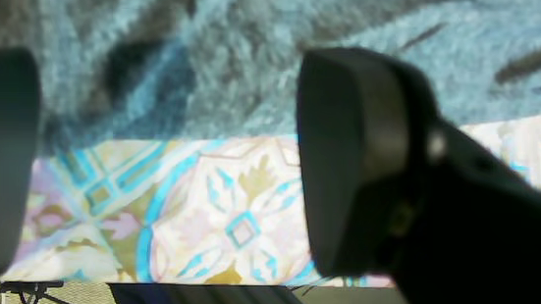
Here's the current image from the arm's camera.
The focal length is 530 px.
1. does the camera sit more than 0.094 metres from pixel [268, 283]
yes
